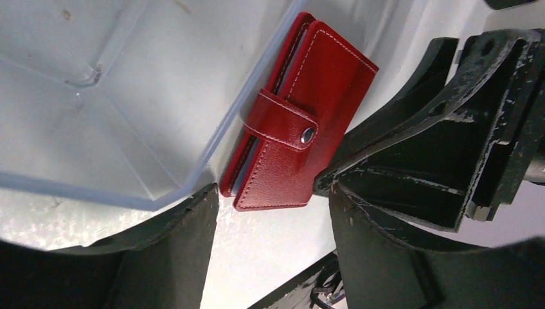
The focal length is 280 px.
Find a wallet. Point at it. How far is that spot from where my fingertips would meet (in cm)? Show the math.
Where the fingertips would meet: at (271, 190), depth: about 14.9 cm
Wallet: at (305, 106), depth: about 14.9 cm
Forward = object depth - fingertip depth = 14.9 - 14.9 = 0.0 cm
Right of the fingertips: about 1.8 cm
Down from the fingertips: about -4.5 cm
Total distance = sqrt(forward^2 + right^2 + down^2) = sqrt(0.0^2 + 1.8^2 + (-4.5)^2) = 4.8 cm
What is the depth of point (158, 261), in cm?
7.5
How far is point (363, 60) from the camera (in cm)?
16.0
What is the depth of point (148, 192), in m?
0.125
